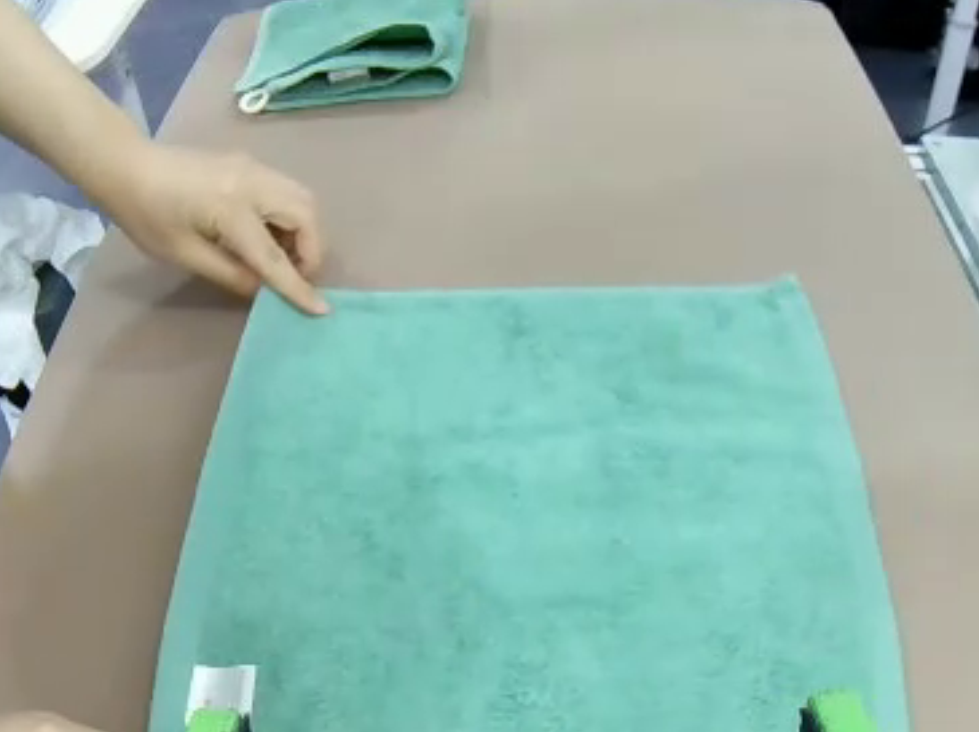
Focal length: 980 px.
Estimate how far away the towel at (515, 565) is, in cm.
49.1
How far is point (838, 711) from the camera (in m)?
0.126
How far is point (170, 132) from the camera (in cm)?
74.1
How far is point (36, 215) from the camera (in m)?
1.345
